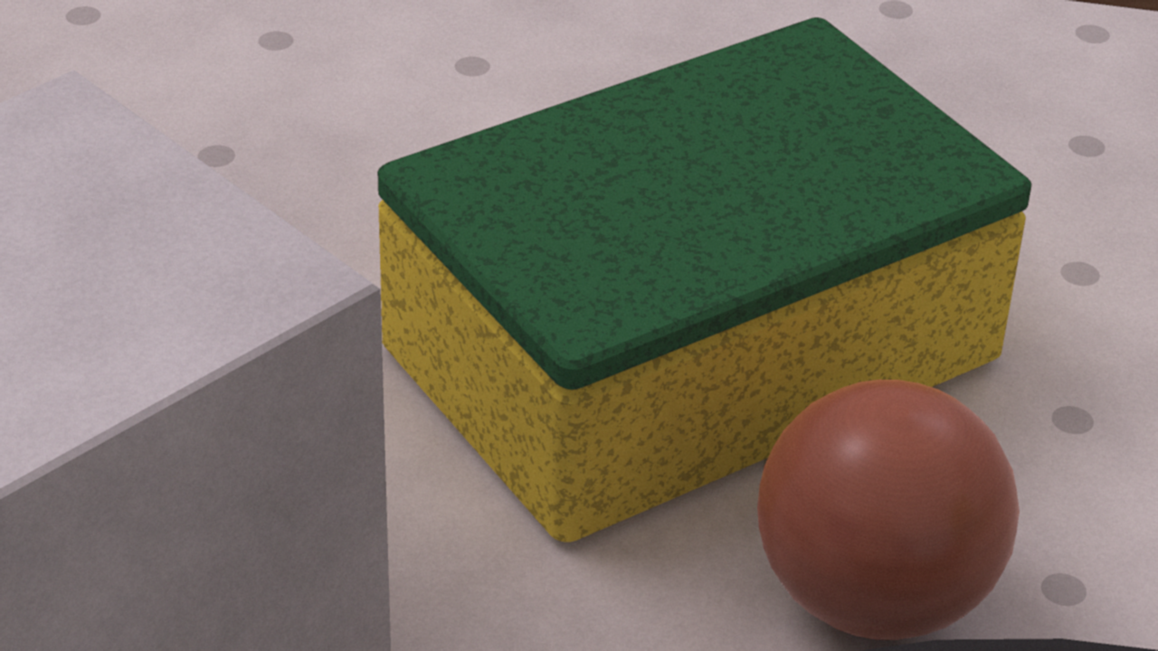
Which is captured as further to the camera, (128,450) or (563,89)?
(563,89)

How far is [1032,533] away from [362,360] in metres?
0.131

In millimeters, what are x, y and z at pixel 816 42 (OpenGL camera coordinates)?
(43, 51, -445)

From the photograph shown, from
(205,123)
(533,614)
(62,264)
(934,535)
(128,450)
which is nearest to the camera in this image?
(128,450)

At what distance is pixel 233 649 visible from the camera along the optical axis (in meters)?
0.343

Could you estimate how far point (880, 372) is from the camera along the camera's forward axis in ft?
1.377

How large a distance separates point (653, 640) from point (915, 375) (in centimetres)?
7.4

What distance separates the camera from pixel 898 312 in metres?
0.413

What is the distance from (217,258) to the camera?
32.9 cm

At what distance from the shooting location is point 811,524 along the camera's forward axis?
366 millimetres

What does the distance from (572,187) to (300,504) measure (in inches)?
3.68

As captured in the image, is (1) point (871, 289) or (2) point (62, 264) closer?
(2) point (62, 264)

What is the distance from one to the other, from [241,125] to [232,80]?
1.6 centimetres

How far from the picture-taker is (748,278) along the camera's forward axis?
39.2cm

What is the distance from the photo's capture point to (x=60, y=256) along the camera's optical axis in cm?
32.9

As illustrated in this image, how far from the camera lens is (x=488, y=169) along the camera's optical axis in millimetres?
412

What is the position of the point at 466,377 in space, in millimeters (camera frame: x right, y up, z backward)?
(-19, -9, -408)
